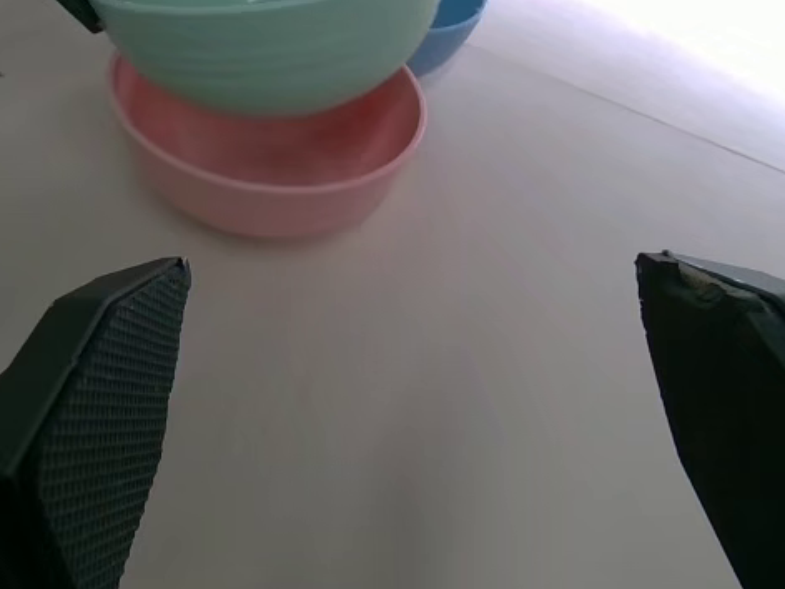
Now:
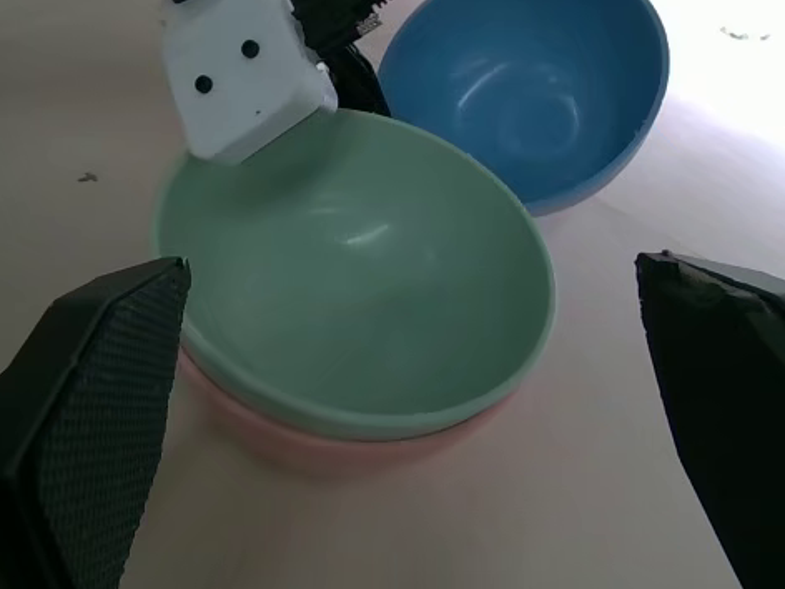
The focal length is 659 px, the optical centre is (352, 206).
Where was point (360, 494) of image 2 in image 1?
[291, 279]
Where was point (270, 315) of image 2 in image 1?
[189, 158]
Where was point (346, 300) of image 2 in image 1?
[255, 137]
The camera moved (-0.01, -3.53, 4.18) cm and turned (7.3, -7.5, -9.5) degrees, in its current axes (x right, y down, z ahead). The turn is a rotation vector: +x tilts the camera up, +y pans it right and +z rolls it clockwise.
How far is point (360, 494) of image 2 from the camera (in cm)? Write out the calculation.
In image 1: (291, 279)
Lens distortion: small
Without the rotation = (291, 279) rotated by (-7.3, 7.5, 9.5) degrees = (358, 361)
Shift in y = 361 - 494 = -133 px
Pixels from centre = 361 - 206 = 155 px
Depth = (focal length * move down - pixels from centre * move ahead) / shift = (659 * (-3.53) - 155 * 4.18) / (-133) = (-2326.27 - 647.9) / (-133) = -2974.17 / (-133) = 22.4 cm
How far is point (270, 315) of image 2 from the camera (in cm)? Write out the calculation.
In image 1: (189, 158)
Lens distortion: small
Without the rotation = (189, 158) rotated by (-7.3, 7.5, 9.5) degrees = (281, 223)
Shift in y = 223 - 315 = -92 px
Pixels from centre = 223 - 206 = 17 px
Depth = (focal length * move down - pixels from centre * move ahead) / shift = (659 * (-3.53) - 17 * 4.18) / (-92) = (-2326.27 - 71.06) / (-92) = -2397.33 / (-92) = 26.1 cm
